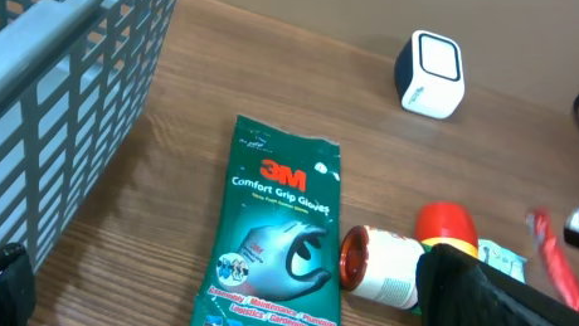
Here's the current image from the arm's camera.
Suppose we store range-from-camera for the white barcode scanner at (429,77) and the packet at (268,296). Which gets the maximum of the two ranges, the packet at (268,296) or the white barcode scanner at (429,77)? Return JSON. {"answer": "the white barcode scanner"}
Judging sizes from this photo as if everything were the same distance away, would you overestimate or underestimate the size of the white barcode scanner at (429,77) relative to the packet at (268,296)? Return JSON. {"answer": "underestimate"}
Which side of the white barcode scanner at (429,77) is the packet at (268,296) on, right or left? Return JSON. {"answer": "left"}
If the packet at (268,296) were pulled directly toward the white barcode scanner at (429,77), would it move to the right or left in the image? Return JSON. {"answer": "right"}
